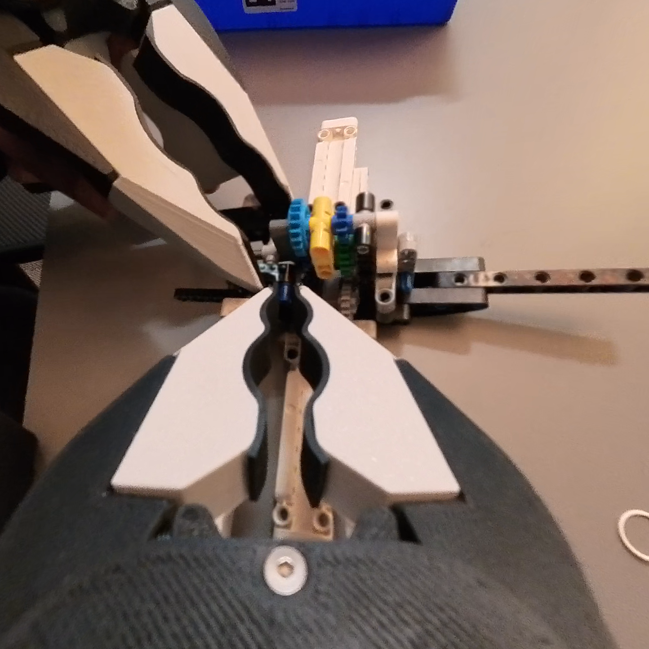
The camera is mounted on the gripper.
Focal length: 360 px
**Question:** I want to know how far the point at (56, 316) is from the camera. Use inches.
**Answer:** 7

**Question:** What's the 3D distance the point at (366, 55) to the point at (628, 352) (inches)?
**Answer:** 10

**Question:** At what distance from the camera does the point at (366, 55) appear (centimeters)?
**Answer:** 27

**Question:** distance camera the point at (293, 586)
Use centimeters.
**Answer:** 5

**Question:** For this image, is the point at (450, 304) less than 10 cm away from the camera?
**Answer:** No

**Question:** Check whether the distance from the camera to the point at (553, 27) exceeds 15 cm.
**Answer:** Yes

